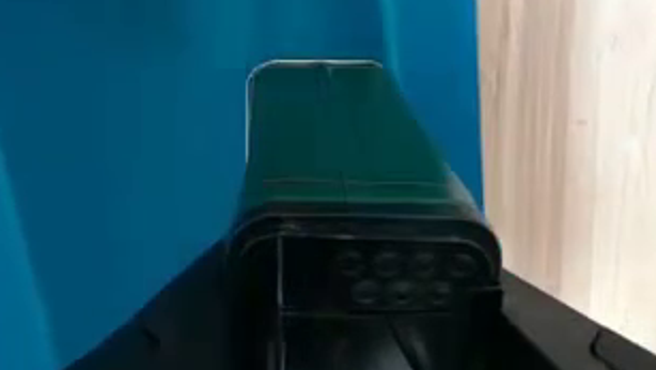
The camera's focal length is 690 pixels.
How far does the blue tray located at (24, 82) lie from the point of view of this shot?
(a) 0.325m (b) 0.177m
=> b
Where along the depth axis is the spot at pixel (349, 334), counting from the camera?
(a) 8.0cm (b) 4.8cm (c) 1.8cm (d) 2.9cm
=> a
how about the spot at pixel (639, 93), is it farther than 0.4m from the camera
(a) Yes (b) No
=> b
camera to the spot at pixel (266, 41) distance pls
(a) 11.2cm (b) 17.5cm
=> b
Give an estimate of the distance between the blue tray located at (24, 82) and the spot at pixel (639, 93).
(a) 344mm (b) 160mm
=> b
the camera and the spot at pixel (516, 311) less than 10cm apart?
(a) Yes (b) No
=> a
